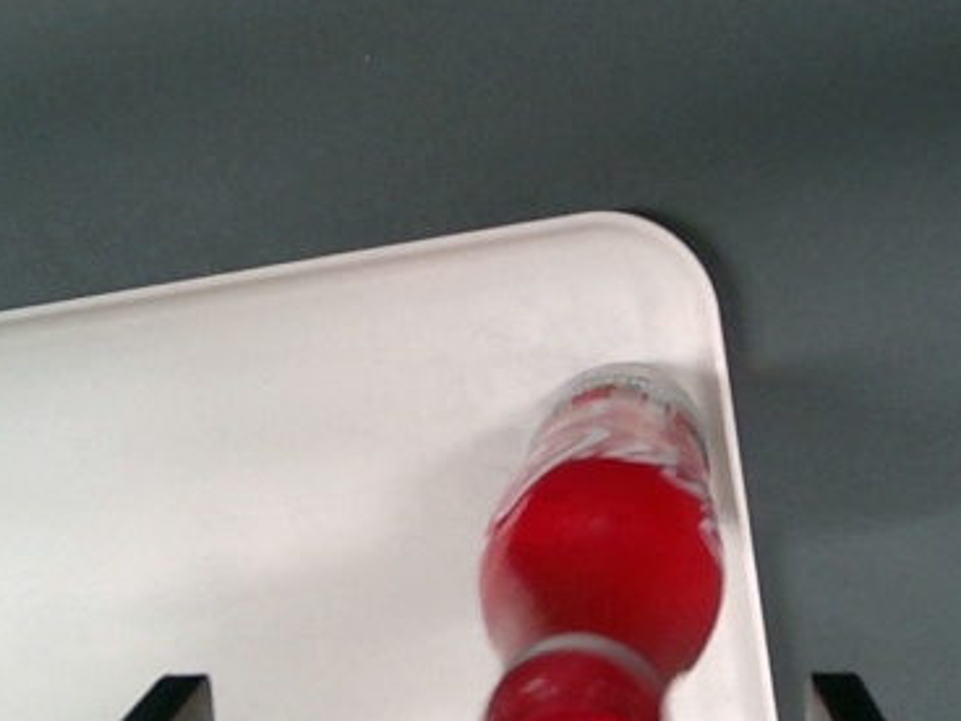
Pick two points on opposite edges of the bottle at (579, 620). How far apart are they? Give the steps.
True size ≈ 4.5 cm
Edges: (485, 618), (712, 624)
Size in pixels = √((712 − 485)² + (624 − 618)²) = 227 px
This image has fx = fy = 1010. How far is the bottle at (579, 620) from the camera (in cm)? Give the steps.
Depth = focal length × true size ÷ size in pixels = 1010 × 4.5 ÷ 227 = 20.0 cm
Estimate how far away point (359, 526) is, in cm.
32.6
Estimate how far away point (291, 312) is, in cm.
31.6
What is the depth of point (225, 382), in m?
0.322
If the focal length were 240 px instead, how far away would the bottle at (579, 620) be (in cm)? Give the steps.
Depth = focal length × true size ÷ size in pixels = 240 × 4.5 ÷ 227 = 4.8 cm
